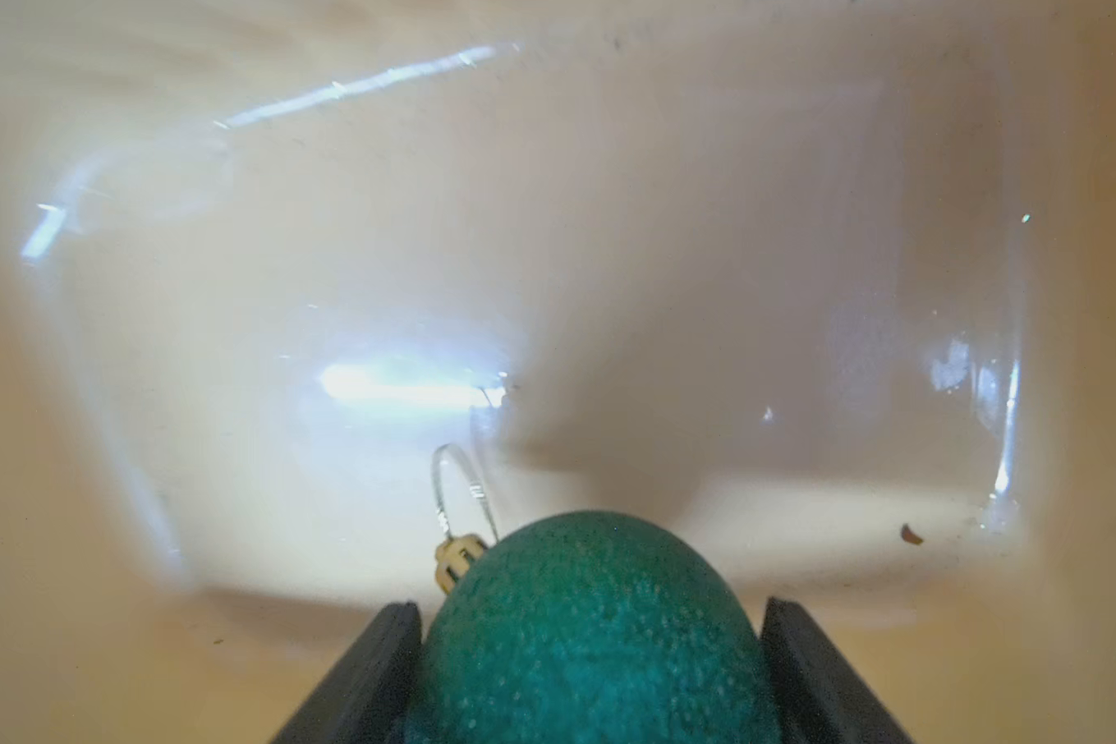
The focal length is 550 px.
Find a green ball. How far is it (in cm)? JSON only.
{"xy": [590, 671], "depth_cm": 6.8}
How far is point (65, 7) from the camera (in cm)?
10.6
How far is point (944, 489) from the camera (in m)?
0.122
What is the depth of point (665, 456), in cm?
12.5
